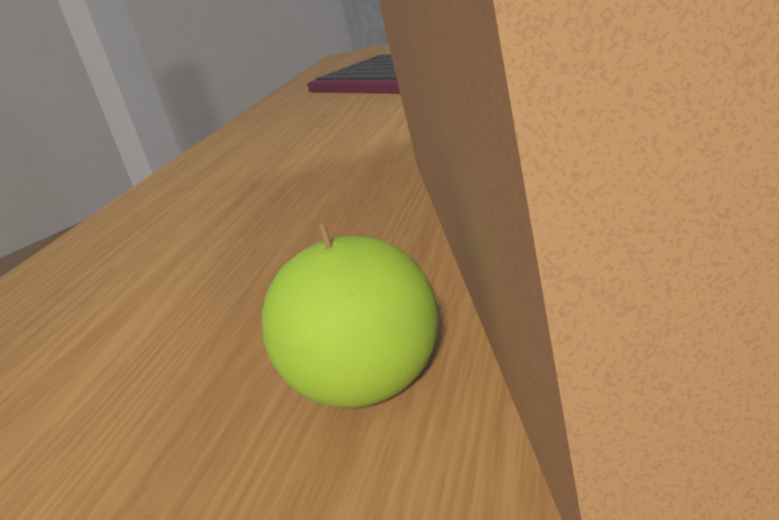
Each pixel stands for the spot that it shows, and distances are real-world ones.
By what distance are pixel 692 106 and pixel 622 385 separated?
2.38 inches

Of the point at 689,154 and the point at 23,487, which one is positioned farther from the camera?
the point at 23,487

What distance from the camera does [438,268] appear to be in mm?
377

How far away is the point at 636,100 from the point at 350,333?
14.0 centimetres

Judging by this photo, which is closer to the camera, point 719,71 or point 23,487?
point 719,71

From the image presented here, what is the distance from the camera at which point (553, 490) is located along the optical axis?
21.0 cm

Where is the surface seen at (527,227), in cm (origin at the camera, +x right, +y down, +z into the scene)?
(2.8, -0.6, 14.3)

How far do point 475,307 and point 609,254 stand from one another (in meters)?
0.184

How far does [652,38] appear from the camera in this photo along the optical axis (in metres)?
0.126

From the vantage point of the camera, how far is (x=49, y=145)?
3236 mm

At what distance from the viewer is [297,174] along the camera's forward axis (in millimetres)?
609

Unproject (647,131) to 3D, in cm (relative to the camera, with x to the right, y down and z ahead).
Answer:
(4.8, -2.4, 13.3)

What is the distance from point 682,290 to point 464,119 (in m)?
0.079

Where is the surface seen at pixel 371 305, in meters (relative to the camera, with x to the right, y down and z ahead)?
(-0.006, 0.016, 0.248)

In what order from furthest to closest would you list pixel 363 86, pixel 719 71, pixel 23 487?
pixel 363 86
pixel 23 487
pixel 719 71

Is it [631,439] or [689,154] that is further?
[631,439]

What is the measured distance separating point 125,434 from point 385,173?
305mm

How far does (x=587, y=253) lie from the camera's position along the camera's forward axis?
142 millimetres

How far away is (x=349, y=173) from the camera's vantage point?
57.5 centimetres

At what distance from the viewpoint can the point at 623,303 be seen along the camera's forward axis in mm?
147

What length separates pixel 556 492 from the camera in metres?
0.204

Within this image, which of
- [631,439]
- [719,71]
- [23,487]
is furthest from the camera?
[23,487]
